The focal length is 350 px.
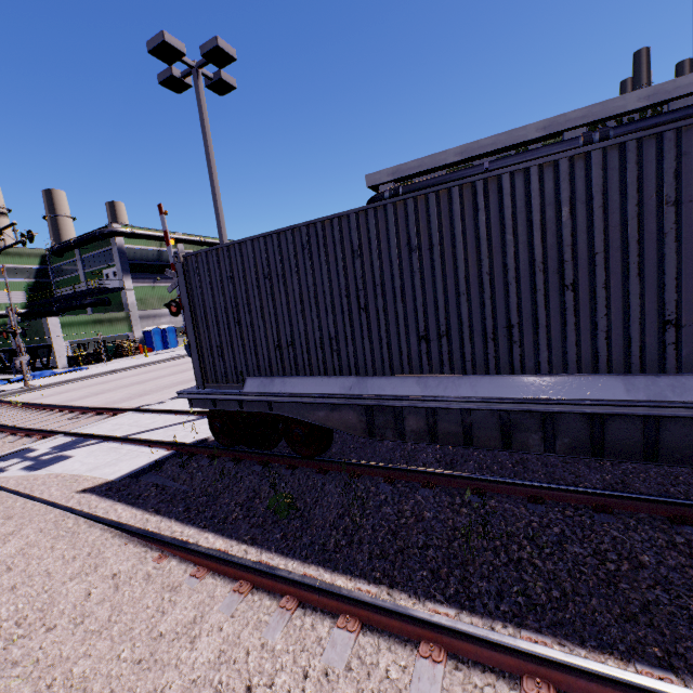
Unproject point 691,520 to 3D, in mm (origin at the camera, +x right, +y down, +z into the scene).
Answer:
(3697, 1863, 3715)

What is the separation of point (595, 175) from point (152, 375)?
2461cm

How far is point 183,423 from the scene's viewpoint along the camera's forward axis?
9055 millimetres

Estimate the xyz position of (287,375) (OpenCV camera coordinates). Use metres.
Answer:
(-1.01, 0.49, 5.92)

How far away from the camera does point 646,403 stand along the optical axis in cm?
349

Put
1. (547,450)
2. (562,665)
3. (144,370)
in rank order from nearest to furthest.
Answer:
(562,665) → (547,450) → (144,370)

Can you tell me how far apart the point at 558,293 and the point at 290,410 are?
13.9ft

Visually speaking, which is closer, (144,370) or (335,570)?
(335,570)

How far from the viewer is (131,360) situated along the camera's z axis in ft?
107

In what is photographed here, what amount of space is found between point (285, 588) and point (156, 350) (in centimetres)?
4395

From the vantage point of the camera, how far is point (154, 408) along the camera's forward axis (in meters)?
12.1

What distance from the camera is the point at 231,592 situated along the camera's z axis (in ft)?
11.6

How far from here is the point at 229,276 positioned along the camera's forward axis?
241 inches

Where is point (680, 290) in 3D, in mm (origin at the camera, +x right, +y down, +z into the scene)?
(3288, -549, 3410)

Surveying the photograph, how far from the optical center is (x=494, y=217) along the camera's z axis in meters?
4.07

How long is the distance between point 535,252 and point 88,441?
36.8ft

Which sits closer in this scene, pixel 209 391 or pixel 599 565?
pixel 599 565

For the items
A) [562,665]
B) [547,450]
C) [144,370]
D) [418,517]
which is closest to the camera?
[562,665]

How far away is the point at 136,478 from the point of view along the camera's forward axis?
6.97 metres

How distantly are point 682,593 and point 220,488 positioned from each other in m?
6.01

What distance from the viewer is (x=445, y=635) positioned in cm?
276

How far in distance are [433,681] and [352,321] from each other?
390cm
